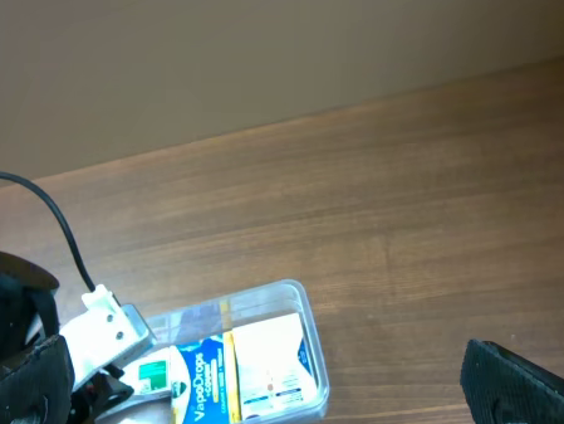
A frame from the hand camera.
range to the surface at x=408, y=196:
59 cm
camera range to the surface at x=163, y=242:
64 cm
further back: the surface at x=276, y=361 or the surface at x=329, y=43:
the surface at x=329, y=43
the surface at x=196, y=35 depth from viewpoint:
61 cm
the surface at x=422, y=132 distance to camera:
66 cm
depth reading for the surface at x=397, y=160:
64 cm
